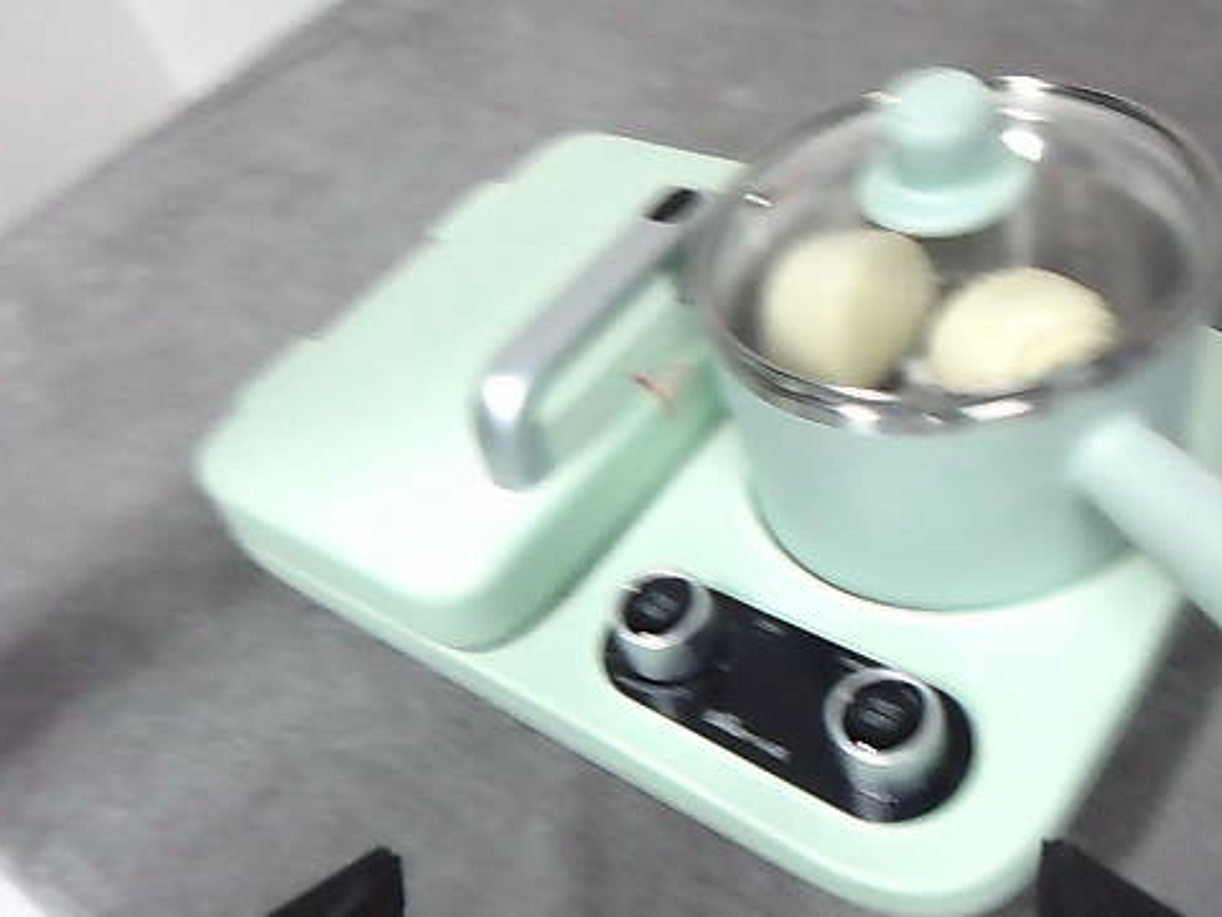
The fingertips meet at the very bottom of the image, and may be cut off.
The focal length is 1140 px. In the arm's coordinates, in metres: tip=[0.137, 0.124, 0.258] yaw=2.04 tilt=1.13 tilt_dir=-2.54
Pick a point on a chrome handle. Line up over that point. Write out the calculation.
Chrome handle: pixel (520, 457)
Where the gripper would land: below the picture
Error right in the picture ≈ -0.103 m
Error up in the picture ≈ 0.242 m
Picture right, in the arm's axes = (cos(yaw), sin(yaw)) = (cos(2.04), sin(2.04)) = (-0.452, 0.892)
Picture up, in the arm's axes = (-sin(yaw), cos(yaw)) = (-0.892, -0.452)
Move = error right · picture right + error up · picture up = -0.103 · (-0.452, 0.892) + 0.242 · (-0.892, -0.452) = (-0.169, -0.201) m
Target = tip + move = (0.137, 0.124) + (-0.169, -0.201) = (-0.032, -0.077) m
Distance to move = √((-0.169)² + (-0.201)²) = 0.263 m
Lined up before the move (within 0.02 m)? 0.263 ≥ 0.02, so no
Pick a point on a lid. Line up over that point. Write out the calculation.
Lid: pixel (887, 304)
Where the gripper would land: below the picture
Error right in the picture ≈ 0.027 m
Error up in the picture ≈ 0.270 m
Picture right, in the arm's axes = (cos(yaw), sin(yaw)) = (cos(2.04), sin(2.04)) = (-0.452, 0.892)
Picture up, in the arm's axes = (-sin(yaw), cos(yaw)) = (-0.892, -0.452)
Move = error right · picture right + error up · picture up = 0.027 · (-0.452, 0.892) + 0.270 · (-0.892, -0.452) = (-0.253, -0.098) m
Target = tip + move = (0.137, 0.124) + (-0.253, -0.098) = (-0.116, 0.026) m
Distance to move = √((-0.253)² + (-0.098)²) = 0.271 m
Lined up before the move (within 0.02 m)? 0.271 ≥ 0.02, so no
